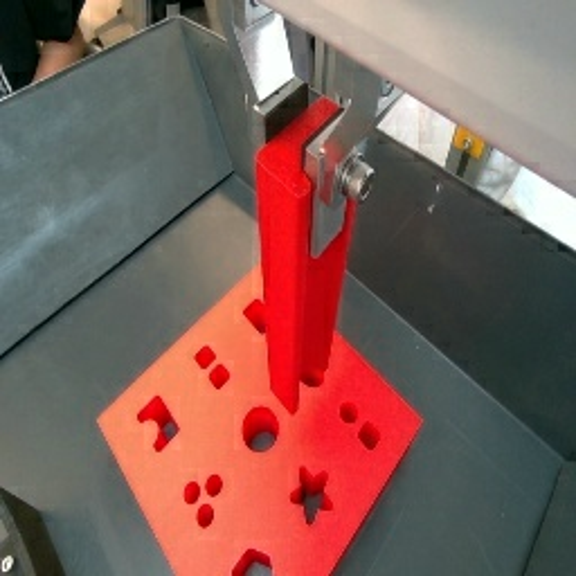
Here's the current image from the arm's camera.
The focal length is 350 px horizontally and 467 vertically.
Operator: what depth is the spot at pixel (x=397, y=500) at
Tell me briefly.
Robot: 35.0 centimeters, roughly.
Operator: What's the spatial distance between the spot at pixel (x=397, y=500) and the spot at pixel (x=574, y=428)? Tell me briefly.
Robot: That's roughly 18.5 centimeters.
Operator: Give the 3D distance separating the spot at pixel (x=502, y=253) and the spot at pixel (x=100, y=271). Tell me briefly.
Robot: Around 50.1 centimeters, point to point.
